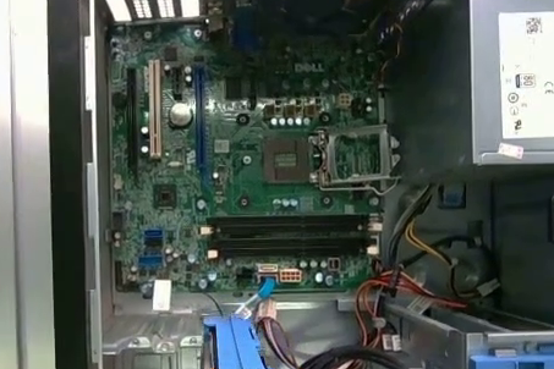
The motherboard width, in millimeters? Digits only.

246

Work out how far the motherboard is from the camera's viewpoint. Answer in millimeters. Digits only.

438

